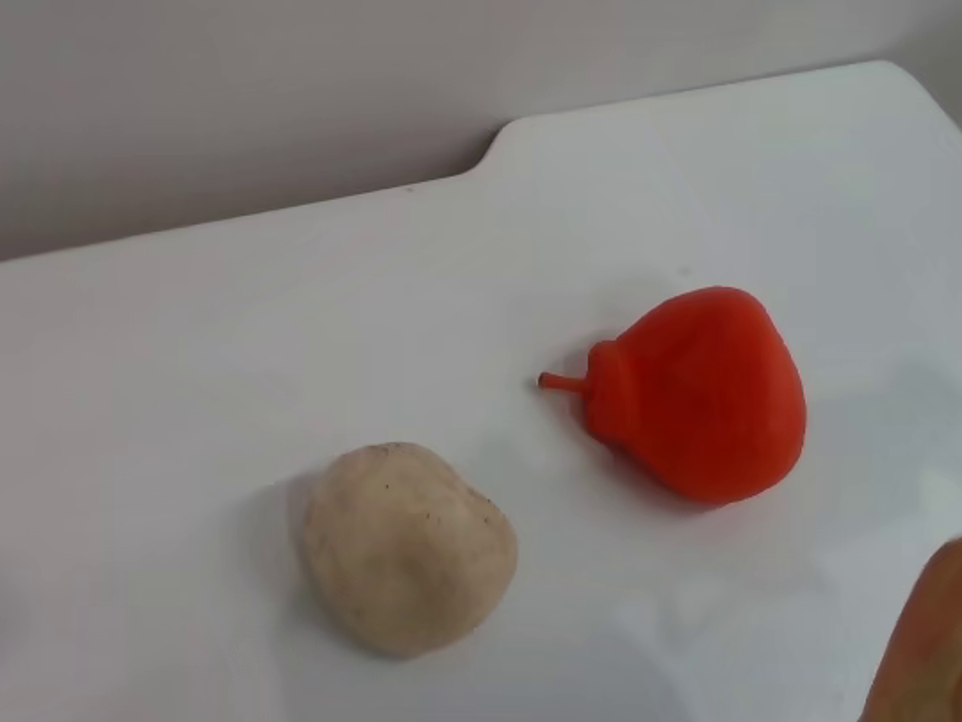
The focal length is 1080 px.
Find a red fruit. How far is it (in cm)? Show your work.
Pixel: (709, 394)
Opposite edges: (637, 321), (742, 500)
Apparent size = sqrt((742 - 637)**2 + (500 - 321)**2) = 208 px
Actual size ~ 8.0 cm
Distance from the camera = focal length * actual size / apparent size = 1080 * 8.0 / 208 = 41.5 cm
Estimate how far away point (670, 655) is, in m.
0.381
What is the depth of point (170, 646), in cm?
30.0
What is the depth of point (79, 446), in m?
0.319
